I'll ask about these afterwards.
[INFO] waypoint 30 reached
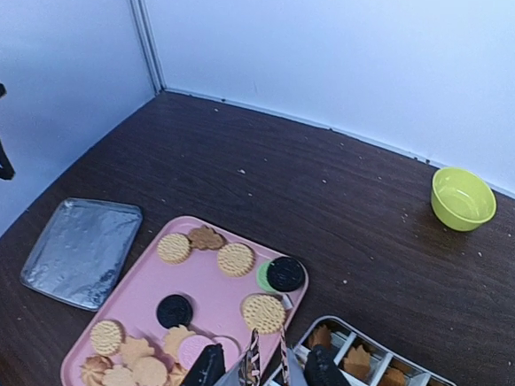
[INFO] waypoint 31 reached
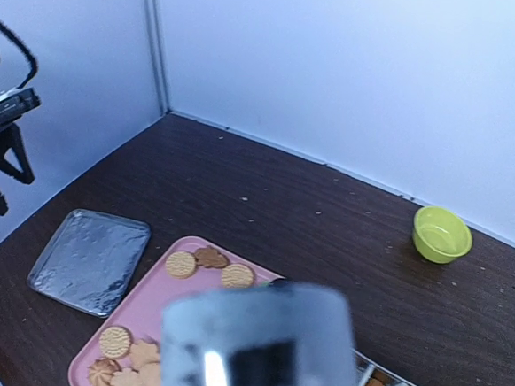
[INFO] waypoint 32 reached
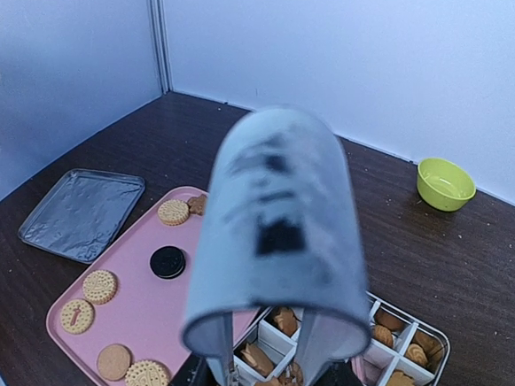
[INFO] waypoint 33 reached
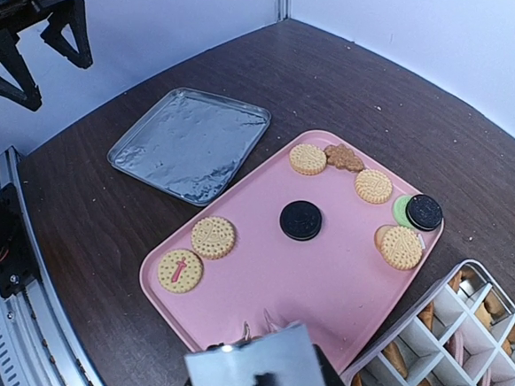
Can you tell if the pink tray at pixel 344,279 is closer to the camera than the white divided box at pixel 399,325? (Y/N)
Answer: N.
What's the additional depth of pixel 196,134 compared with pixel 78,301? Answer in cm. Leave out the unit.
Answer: 13.9
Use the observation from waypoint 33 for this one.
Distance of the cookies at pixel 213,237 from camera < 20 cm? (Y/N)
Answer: N.
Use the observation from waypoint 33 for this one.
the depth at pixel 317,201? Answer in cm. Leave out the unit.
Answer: 34.6
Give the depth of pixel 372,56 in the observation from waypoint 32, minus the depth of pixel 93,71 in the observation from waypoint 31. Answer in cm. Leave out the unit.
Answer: -7.8
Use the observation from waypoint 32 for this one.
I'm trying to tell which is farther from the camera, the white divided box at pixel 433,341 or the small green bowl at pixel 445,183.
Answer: small green bowl
